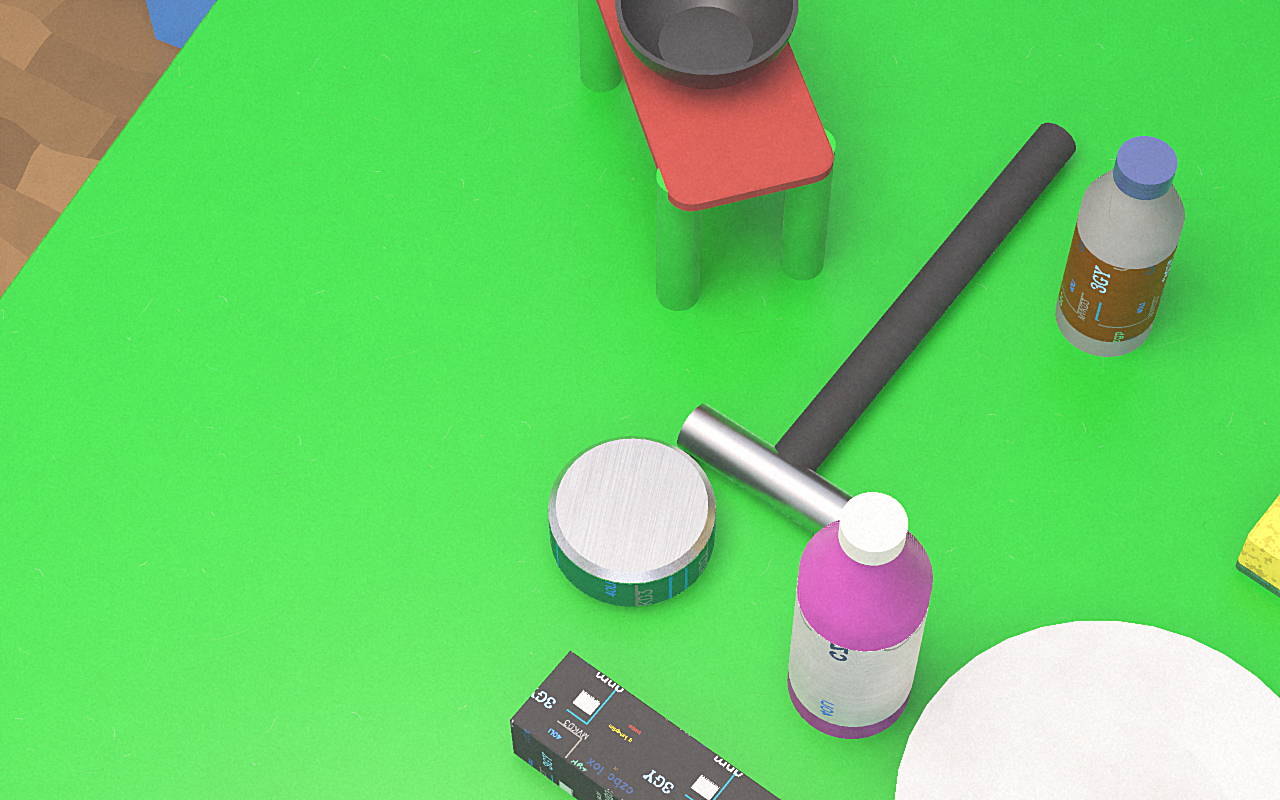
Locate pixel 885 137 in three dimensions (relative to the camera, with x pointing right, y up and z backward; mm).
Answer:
(140, 149, -1443)

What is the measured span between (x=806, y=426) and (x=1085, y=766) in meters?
0.224

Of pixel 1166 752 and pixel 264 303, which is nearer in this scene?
pixel 1166 752

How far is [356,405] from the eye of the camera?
1.353 m

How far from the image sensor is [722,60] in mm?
1329

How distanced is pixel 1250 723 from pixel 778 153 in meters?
0.369

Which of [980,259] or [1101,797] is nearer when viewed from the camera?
[1101,797]

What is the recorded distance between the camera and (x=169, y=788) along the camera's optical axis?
1241 millimetres

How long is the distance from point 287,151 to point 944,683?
483 mm

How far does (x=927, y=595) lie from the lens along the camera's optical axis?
1.160 metres

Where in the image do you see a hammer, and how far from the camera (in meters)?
(876, 354), 1.338 meters

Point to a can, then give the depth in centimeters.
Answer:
[632,521], 127.6 centimeters

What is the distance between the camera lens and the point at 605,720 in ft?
3.981

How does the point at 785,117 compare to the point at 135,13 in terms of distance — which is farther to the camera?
the point at 135,13

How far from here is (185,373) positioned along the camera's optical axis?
136.4 cm

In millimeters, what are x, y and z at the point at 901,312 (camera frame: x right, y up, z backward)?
(139, 47, -1352)

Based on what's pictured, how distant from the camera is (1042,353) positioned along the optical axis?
53.85 inches

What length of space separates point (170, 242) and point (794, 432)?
36.8 centimetres

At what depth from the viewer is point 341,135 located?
144.6 cm
